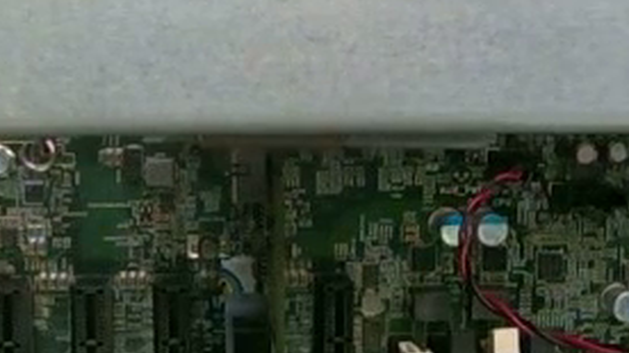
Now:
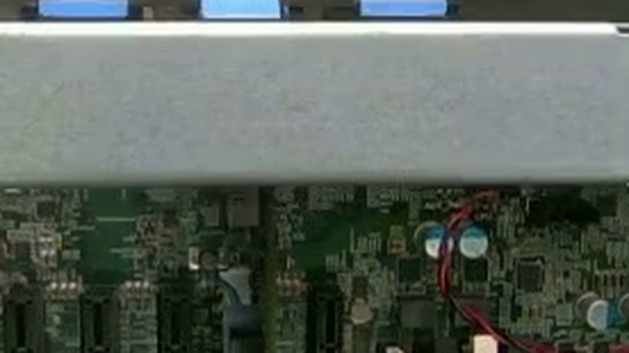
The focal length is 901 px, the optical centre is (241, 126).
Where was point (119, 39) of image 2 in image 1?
out of view
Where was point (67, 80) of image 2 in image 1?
[37, 5]
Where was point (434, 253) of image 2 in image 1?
[451, 240]
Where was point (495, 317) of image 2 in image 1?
[515, 309]
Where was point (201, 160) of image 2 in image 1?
[200, 102]
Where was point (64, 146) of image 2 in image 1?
[35, 85]
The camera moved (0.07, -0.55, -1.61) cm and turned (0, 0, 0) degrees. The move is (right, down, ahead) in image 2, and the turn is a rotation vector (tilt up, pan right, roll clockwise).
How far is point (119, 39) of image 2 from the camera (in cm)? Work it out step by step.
Match in image 1: out of view, so can't triangulate
Estimated depth ≈ 9.2 cm
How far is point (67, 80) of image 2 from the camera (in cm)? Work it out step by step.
Match in image 1: (37, 5)
Lens distortion: small
Without the rotation = (37, 5) rotated by (0, 0, 0) degrees = (37, 5)
Parallax in y = 5 − 80 = -75 px
Pixels from centre = 5 − 126 = -121 px
Depth = (focal length × move down − pixels from centre × move ahead) / parallax = (901 × (-0.55) − (-121) × (-1.61)) / (-75) = (-495.55 − 194.81) / (-75) = -690.36 / (-75) = 9.2 cm
